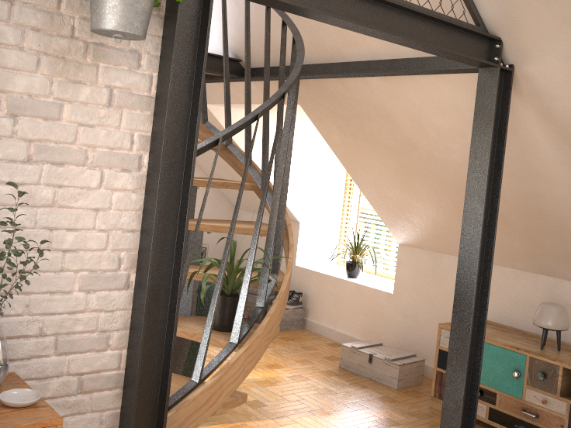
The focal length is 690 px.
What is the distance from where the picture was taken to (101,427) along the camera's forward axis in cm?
254

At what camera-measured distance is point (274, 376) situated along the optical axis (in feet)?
18.5

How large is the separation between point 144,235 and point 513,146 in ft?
8.54

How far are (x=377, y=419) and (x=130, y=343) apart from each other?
2.84 metres

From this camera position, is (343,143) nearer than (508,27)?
No

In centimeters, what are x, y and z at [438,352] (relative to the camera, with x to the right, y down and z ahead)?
(116, 104, 523)

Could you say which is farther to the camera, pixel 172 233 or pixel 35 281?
pixel 172 233

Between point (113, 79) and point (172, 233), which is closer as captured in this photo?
point (113, 79)

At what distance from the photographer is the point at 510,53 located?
11.7ft

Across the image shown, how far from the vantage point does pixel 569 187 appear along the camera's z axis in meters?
4.16

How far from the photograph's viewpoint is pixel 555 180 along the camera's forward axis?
4.20m

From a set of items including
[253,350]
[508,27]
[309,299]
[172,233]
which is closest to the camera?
[172,233]

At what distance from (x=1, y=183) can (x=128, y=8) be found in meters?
0.68

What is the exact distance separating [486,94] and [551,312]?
1829mm

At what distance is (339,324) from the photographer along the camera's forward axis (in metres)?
6.95

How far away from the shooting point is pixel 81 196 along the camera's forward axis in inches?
93.4

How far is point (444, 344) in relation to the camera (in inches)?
204

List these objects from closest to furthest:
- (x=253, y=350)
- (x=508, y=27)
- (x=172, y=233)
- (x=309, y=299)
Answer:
1. (x=172, y=233)
2. (x=253, y=350)
3. (x=508, y=27)
4. (x=309, y=299)

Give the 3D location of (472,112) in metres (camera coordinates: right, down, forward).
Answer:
(1.16, -0.63, 4.18)

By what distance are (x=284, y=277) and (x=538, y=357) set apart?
208cm

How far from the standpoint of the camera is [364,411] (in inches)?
199

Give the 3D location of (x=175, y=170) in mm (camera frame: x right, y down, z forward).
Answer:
(-400, -159, 2530)

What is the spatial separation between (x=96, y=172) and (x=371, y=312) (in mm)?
4600
